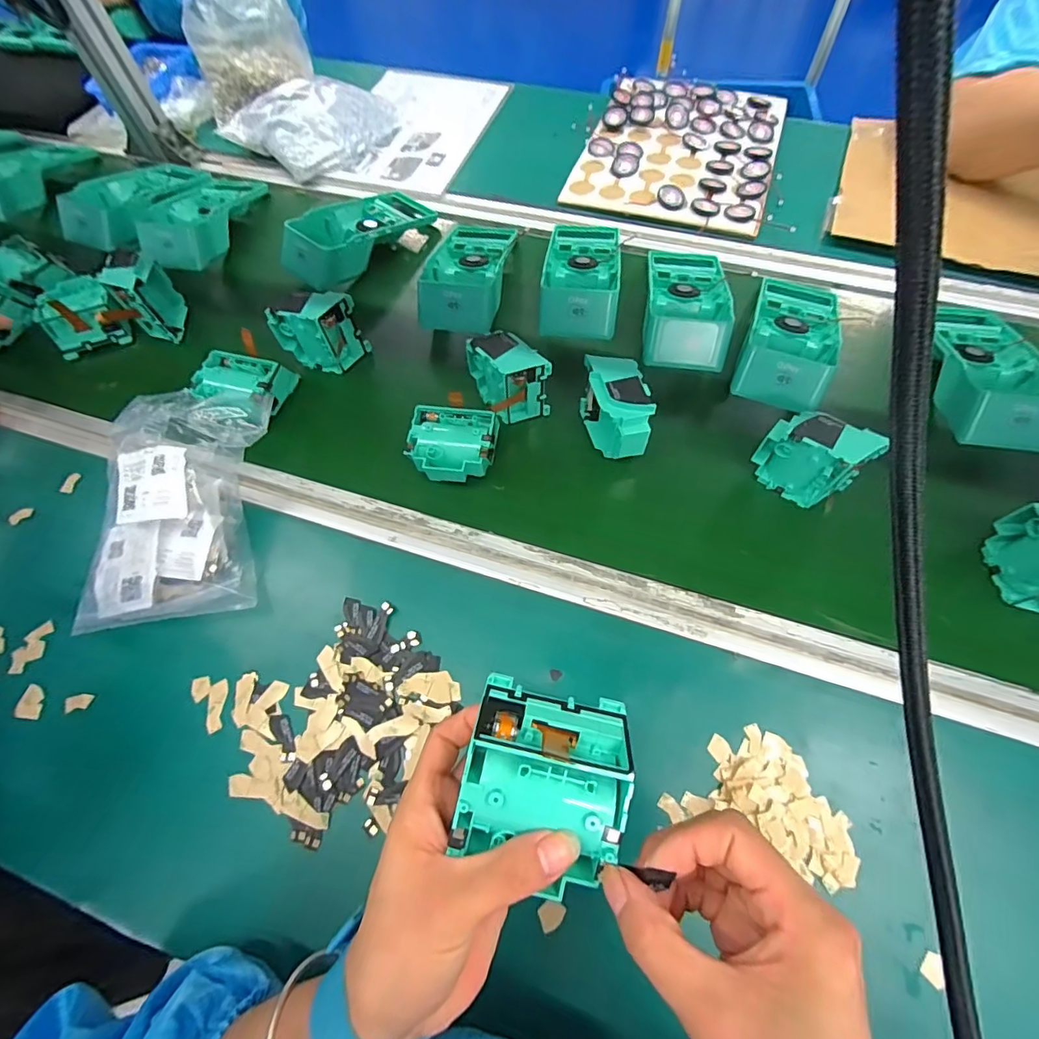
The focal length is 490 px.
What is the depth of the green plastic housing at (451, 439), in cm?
45.0
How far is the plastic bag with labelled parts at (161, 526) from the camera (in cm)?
42.0
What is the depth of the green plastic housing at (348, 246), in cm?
58.9
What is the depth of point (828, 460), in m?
0.386
